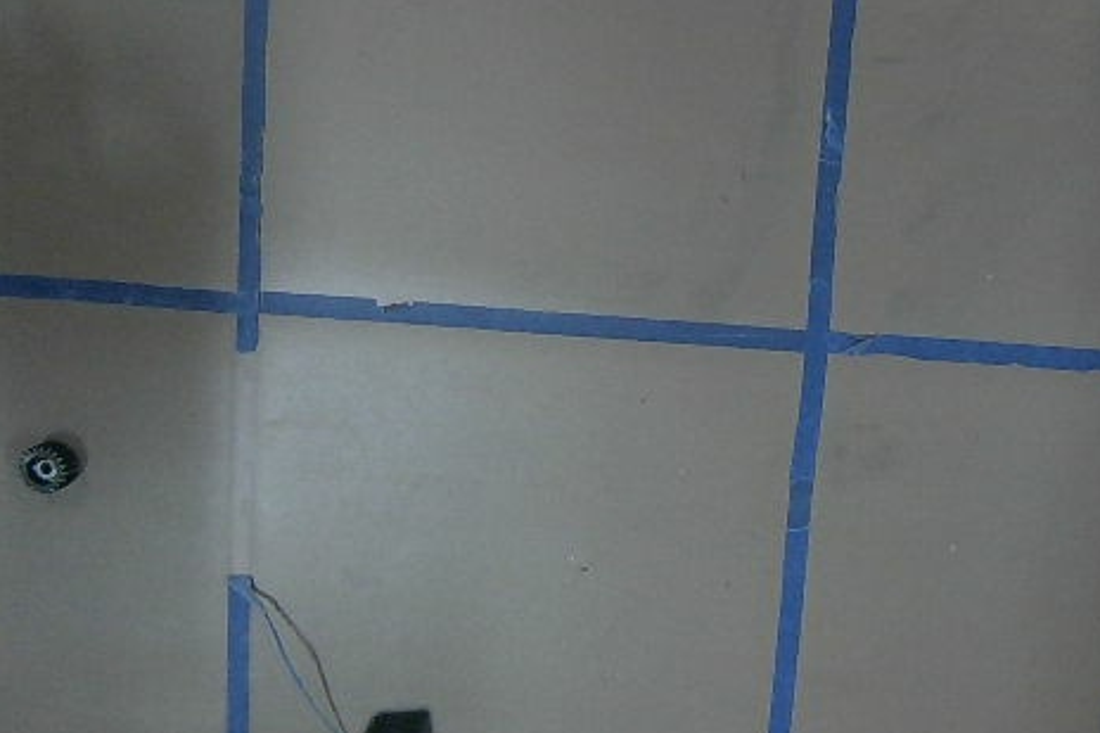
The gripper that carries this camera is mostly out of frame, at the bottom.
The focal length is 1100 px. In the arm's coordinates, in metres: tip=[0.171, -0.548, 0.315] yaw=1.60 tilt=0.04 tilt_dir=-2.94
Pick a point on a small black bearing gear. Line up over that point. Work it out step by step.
Small black bearing gear: pixel (50, 463)
Going straight down, the gripper lands at: (716, 411)
Offset right in the image ≈ -0.290 m
Offset up in the image ≈ -0.016 m
Image right, in the arm's axes = (cos(yaw), sin(yaw)) = (cos(1.60), sin(1.60)) = (-0.029, 1.000)
Image up, in the arm's axes = (-sin(yaw), cos(yaw)) = (-1.000, -0.029)
Move = offset right × image right + offset up × image up = -0.290 × (-0.029, 1.000) + (-0.016) × (-1.000, -0.029) = (0.024, -0.290) m
Goal = tip + move = (0.171, -0.548) + (0.024, -0.290) = (0.195, -0.838) m
Length of the move = √(0.024² + (-0.290)²) = 0.291 m
Lined up before the move (within 0.02 m)? 0.291 ≥ 0.02, so no
